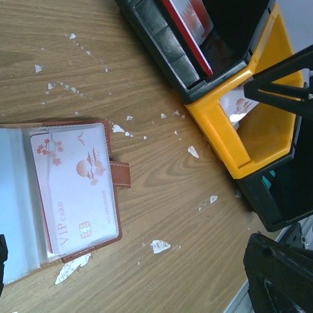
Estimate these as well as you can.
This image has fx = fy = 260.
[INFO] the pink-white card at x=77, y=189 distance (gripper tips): 102mm.
